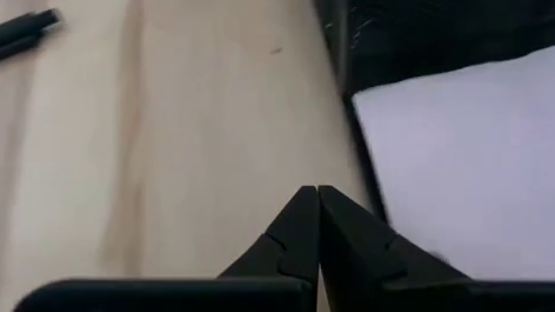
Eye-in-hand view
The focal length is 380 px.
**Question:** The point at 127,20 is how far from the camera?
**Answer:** Roughly 16.7 centimetres from the viewpoint.

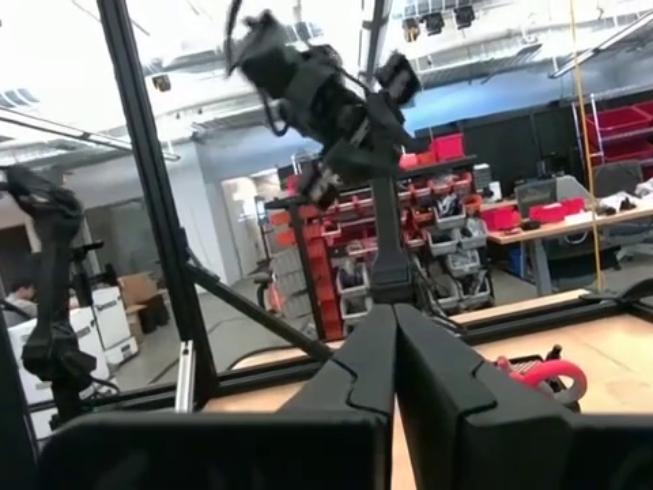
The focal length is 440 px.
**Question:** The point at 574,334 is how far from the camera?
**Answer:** Roughly 66.3 centimetres from the viewpoint.

